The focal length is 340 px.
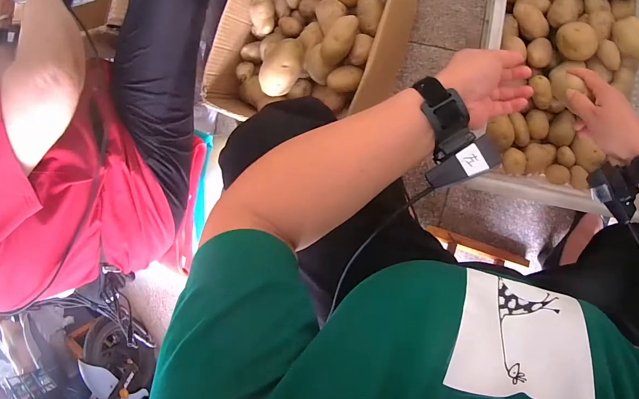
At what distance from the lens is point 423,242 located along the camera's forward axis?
41.8 cm

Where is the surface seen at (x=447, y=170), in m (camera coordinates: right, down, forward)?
(0.113, -0.025, 0.280)

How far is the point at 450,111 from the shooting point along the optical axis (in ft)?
0.84

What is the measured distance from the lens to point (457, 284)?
0.26 metres

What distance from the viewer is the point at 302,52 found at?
1.803ft

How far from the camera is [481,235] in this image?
0.66m

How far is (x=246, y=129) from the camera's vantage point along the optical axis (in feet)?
1.18

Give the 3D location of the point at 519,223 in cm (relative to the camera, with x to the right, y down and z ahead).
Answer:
(42.0, 6.0, 62.3)

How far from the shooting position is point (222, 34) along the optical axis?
57.1 cm

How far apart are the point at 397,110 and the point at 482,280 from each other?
169 mm

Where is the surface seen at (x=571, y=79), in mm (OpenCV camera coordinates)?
(298, -141, 298)

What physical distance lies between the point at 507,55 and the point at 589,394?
0.32 metres

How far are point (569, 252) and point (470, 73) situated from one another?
0.46 meters

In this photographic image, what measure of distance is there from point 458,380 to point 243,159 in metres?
0.30

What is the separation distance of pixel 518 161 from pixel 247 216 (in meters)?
0.37

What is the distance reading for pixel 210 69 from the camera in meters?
0.59

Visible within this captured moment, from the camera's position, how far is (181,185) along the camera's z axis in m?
0.54

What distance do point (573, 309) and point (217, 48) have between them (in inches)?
26.77
